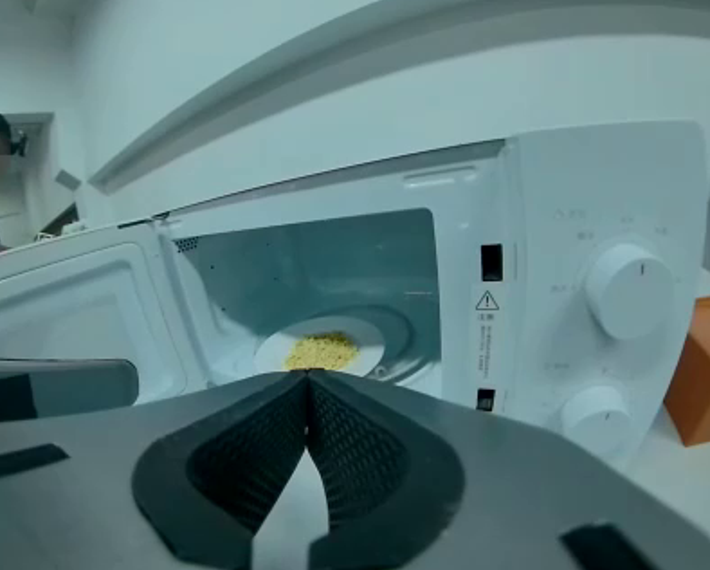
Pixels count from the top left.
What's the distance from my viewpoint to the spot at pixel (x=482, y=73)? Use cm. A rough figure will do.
Roughly 62cm.
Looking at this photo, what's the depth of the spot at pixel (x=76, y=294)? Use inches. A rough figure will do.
I'd estimate 8in.
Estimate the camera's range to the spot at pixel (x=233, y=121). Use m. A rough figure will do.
It's roughly 0.96m from the lens.
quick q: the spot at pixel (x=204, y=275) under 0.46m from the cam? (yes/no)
yes
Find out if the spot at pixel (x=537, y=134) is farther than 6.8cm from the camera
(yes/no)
yes
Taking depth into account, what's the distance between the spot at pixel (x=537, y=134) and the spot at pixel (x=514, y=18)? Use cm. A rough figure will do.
It comes to 88cm.
